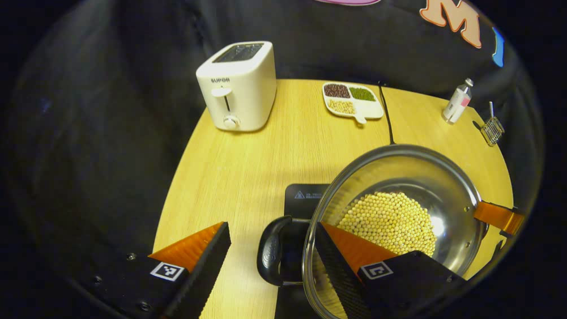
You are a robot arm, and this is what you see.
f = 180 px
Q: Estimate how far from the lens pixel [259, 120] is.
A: That's 35.6 centimeters.
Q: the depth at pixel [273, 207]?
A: Approximately 28.4 centimeters.
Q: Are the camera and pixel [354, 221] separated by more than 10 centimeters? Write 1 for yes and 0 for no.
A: 1
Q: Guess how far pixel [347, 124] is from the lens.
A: Roughly 39.9 centimeters from the viewpoint.
